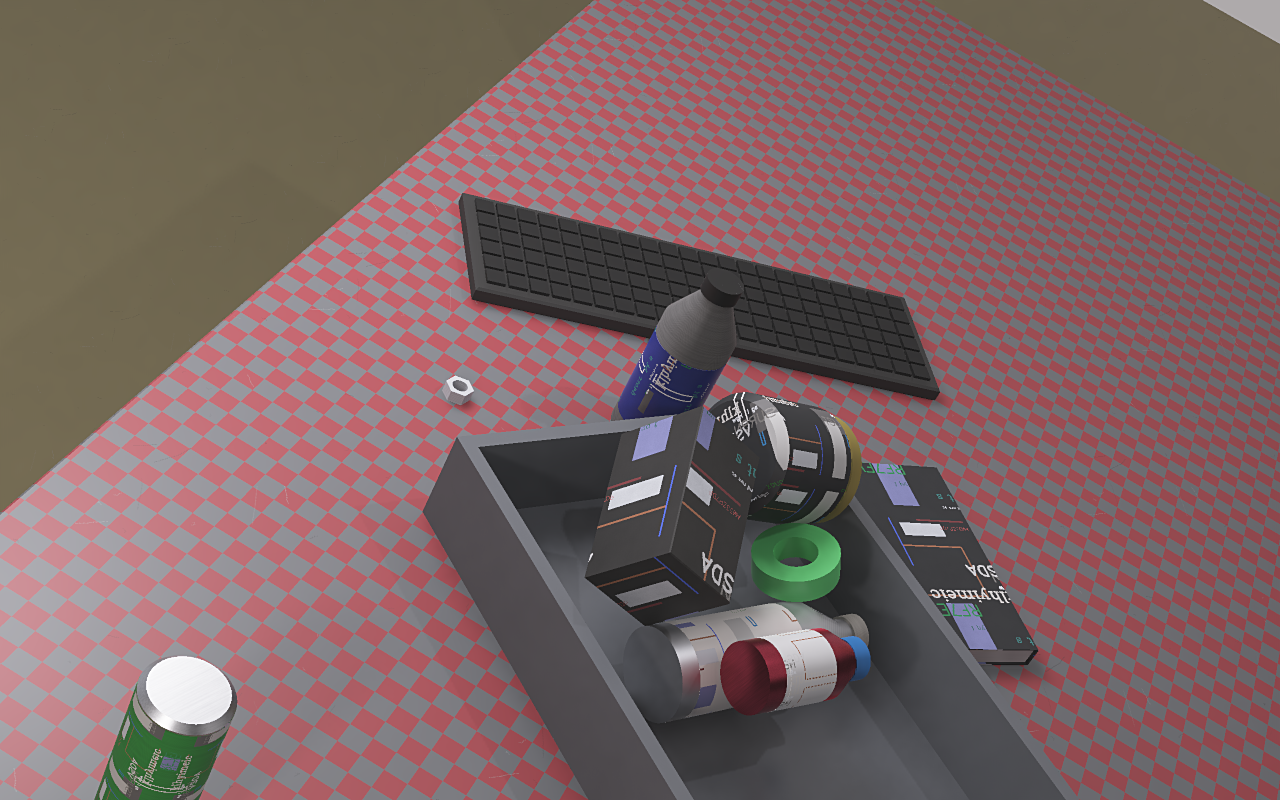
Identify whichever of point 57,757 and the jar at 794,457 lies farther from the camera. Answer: The jar at 794,457 is further.
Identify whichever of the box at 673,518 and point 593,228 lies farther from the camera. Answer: Point 593,228 is further.
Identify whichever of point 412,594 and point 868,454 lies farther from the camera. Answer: Point 868,454 is further.
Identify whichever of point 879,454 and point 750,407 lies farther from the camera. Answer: Point 879,454 is further.
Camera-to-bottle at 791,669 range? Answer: Estimated at 4.3 feet.
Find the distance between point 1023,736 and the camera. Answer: 4.5 feet or so.
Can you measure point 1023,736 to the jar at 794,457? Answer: roughly 0.8 feet
